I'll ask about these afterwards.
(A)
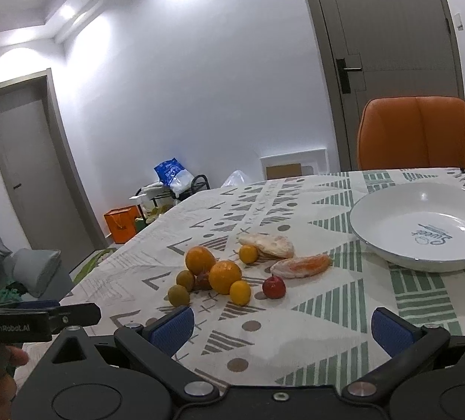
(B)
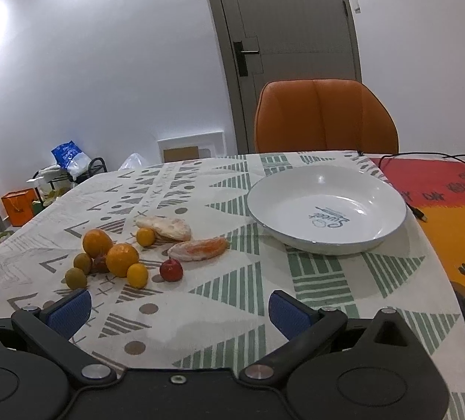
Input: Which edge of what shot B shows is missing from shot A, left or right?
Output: right
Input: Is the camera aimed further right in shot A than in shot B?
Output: no
